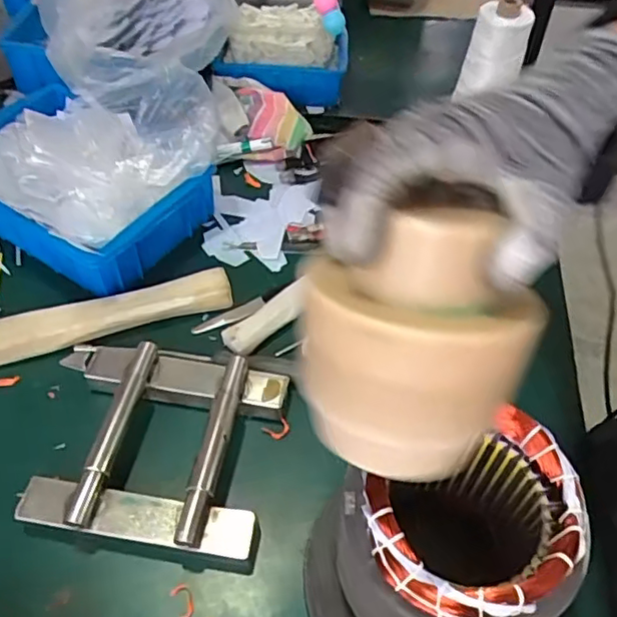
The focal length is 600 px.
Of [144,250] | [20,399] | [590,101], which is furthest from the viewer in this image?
[144,250]

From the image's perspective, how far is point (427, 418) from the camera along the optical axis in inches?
10.26

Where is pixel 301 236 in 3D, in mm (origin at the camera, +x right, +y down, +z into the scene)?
(-8, -87, 729)

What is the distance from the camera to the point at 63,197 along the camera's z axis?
1.978 ft

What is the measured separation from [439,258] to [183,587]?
0.372m

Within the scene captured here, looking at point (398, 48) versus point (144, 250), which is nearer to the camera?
point (144, 250)

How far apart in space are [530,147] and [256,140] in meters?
0.590

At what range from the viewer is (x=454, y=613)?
336 mm

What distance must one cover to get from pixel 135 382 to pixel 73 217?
0.638 ft

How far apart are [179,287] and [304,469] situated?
23.5 cm

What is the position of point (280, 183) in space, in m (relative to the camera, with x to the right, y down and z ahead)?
(-0.036, -0.162, 0.787)

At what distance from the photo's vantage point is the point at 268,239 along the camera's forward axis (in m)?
0.731

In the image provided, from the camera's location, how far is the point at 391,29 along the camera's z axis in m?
1.034

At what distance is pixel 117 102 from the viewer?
2.255 ft

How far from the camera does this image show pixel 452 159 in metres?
0.255

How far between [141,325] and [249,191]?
248 millimetres

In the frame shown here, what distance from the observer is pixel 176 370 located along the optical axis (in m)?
0.585

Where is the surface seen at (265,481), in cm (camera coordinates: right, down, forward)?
(-3.8, 15.4, 53.6)

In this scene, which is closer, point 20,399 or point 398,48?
point 20,399

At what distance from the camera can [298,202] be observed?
758 millimetres

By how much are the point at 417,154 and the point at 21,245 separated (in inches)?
22.26

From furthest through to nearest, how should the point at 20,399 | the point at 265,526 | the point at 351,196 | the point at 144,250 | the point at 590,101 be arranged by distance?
the point at 144,250
the point at 20,399
the point at 265,526
the point at 590,101
the point at 351,196

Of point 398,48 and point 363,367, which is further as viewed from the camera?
point 398,48
